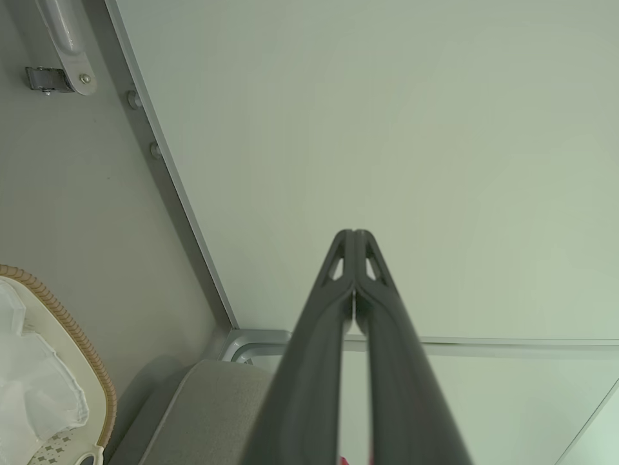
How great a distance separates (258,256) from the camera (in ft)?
2.600

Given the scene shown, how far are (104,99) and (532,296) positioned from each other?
1.001 m

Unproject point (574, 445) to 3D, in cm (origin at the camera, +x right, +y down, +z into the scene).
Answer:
(97.0, 79.1, 102.3)

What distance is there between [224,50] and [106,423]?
0.584 m

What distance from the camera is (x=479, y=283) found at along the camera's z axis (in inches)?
27.60

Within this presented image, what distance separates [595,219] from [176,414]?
0.876 m

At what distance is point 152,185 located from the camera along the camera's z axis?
2.422 ft

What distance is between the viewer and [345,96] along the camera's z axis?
1.745ft

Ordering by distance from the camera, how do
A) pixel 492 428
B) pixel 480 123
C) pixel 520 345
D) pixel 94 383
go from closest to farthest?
pixel 94 383 < pixel 480 123 < pixel 520 345 < pixel 492 428

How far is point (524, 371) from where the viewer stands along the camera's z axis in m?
0.829

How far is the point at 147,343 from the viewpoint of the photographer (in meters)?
0.724

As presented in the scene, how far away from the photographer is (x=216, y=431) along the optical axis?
22.47 inches

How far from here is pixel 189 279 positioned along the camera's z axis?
87.6cm

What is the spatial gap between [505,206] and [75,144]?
790 mm

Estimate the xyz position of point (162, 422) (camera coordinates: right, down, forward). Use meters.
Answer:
(-0.265, 0.344, 0.598)

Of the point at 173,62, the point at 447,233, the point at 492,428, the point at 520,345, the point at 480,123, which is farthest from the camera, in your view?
the point at 492,428

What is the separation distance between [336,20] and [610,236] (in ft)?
2.164

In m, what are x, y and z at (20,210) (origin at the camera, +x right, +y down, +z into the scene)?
(-0.415, -0.032, 0.478)

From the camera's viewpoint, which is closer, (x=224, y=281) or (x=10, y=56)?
(x=10, y=56)

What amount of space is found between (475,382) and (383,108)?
0.856m

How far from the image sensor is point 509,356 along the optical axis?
2.595 ft

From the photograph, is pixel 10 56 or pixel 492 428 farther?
pixel 492 428
